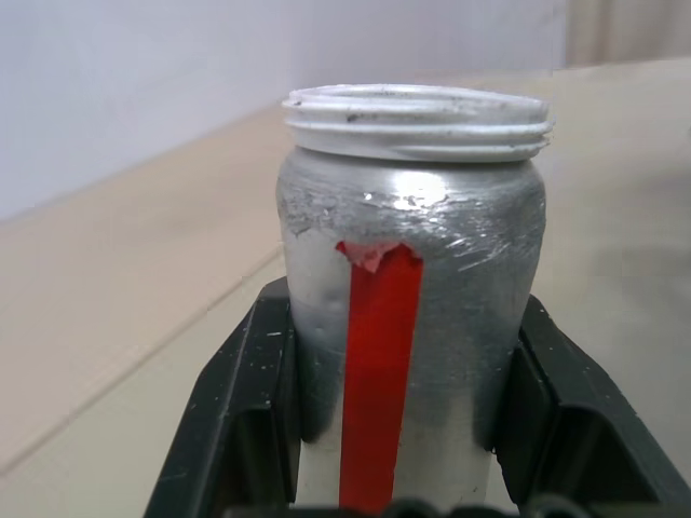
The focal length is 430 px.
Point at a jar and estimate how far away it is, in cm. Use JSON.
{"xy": [411, 313], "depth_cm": 5.9}
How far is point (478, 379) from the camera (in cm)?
6.5
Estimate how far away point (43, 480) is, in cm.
16.3
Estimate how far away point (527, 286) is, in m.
0.065
